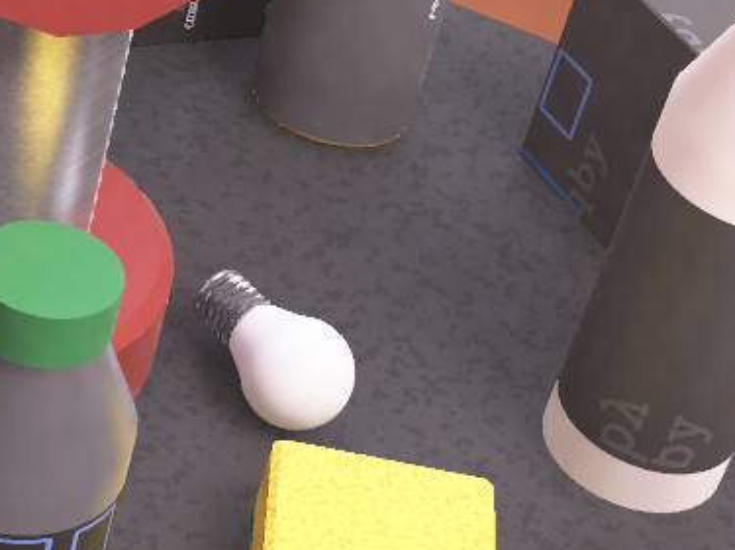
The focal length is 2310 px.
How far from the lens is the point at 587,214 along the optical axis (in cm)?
72.8

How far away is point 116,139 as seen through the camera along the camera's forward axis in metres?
0.71

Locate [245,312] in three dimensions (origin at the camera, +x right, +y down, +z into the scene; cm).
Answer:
(-3.3, 1.0, 62.3)

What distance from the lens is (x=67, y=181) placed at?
56.7 cm

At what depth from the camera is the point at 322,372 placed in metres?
0.60

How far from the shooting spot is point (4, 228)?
463 mm

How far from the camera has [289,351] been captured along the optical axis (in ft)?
1.99

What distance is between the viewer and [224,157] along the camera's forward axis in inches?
28.08

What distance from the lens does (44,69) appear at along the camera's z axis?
1.764 feet

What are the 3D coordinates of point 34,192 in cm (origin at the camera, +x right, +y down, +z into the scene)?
(-8.0, -2.0, 56.2)

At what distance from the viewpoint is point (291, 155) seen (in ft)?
2.37

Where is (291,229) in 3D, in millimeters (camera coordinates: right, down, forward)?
(-23, -13, 693)
